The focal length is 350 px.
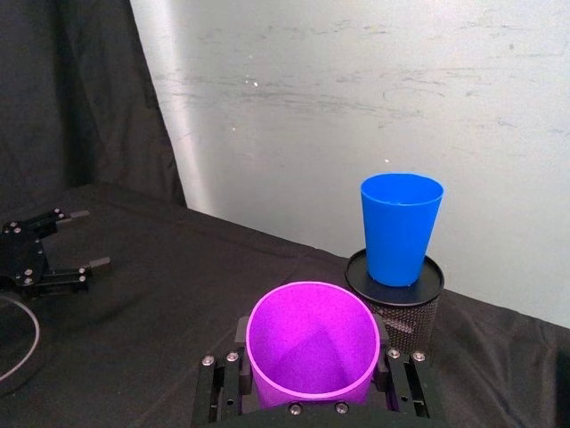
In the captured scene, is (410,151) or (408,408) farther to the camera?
(410,151)

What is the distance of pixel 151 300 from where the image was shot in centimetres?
44.1

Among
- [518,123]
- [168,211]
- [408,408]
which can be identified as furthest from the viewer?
[168,211]

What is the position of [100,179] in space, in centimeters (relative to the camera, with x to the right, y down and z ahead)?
(-45.2, -8.6, 85.9)

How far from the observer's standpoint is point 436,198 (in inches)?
10.15

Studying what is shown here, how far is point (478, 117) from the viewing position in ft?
1.897

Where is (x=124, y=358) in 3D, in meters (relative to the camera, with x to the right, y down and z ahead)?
(-0.166, 0.151, 0.363)

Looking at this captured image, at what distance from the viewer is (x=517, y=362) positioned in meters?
0.330

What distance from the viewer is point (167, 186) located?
961 millimetres

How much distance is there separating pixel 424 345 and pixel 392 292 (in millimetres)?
65

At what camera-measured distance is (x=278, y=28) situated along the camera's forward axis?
71.1cm

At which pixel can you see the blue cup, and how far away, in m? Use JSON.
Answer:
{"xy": [400, 227], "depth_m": 0.259}

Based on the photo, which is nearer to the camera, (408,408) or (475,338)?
(408,408)

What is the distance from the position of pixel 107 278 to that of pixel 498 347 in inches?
18.92

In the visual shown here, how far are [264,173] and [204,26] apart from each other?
370mm

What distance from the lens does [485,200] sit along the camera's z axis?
627 mm

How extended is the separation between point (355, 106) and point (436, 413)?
64.8 cm

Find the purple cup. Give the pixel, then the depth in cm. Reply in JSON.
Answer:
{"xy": [312, 342], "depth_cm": 16.8}

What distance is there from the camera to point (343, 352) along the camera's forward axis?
0.537 feet
